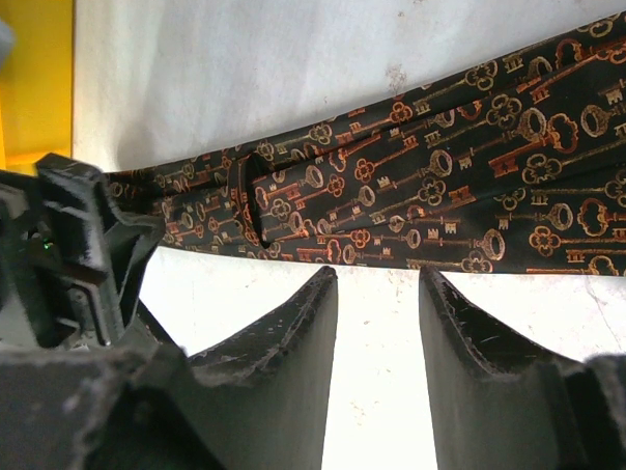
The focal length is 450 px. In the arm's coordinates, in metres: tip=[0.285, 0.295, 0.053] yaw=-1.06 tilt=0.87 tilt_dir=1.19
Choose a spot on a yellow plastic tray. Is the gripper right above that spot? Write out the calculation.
Yellow plastic tray: at (24, 111)
Spot straight below the gripper: (430, 248)
Error right in the picture ≈ -0.318 m
Error up in the picture ≈ 0.057 m
Picture right, in the arm's axes = (cos(yaw), sin(yaw)) = (cos(-1.06), sin(-1.06)) = (0.489, -0.872)
Picture up, in the arm's axes = (-sin(yaw), cos(yaw)) = (0.872, 0.489)
Move = error right × picture right + error up × picture up = -0.318 × (0.489, -0.872) + 0.057 × (0.872, 0.489) = (-0.106, 0.305) m
Goal = tip + move = (0.285, 0.295) + (-0.106, 0.305) = (0.179, 0.600) m
Distance to move = √((-0.106)² + 0.305²) = 0.323 m
Lined up (within 0.02 m)? 0.323 ≥ 0.02, so no
